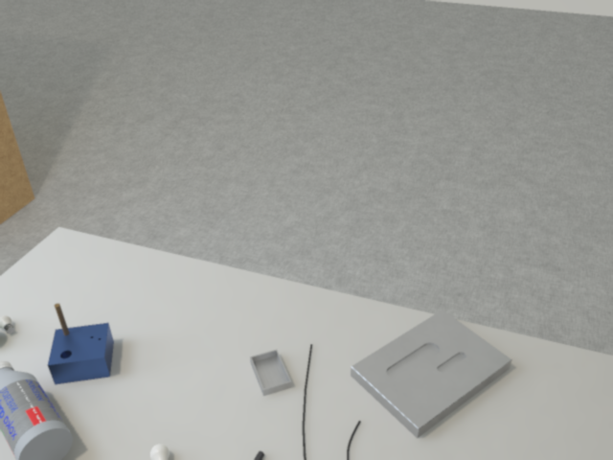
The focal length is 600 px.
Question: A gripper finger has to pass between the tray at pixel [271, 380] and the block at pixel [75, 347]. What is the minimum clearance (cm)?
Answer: Roughly 20cm

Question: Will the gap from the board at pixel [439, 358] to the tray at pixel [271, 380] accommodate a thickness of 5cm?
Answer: Yes

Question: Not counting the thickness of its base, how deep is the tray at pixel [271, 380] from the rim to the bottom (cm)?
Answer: Roughly 1cm

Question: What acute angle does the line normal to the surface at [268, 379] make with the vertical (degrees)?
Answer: Roughly 0°

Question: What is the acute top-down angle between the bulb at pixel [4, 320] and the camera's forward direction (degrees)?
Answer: Roughly 42°

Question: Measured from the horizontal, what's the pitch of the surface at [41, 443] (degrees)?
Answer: Roughly 90°

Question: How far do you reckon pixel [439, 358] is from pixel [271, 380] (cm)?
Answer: Roughly 24cm

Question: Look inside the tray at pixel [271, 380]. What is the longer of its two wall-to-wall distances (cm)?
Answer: Roughly 6cm

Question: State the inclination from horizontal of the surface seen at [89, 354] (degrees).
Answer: Roughly 1°

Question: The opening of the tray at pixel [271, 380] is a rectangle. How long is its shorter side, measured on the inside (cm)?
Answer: Roughly 4cm

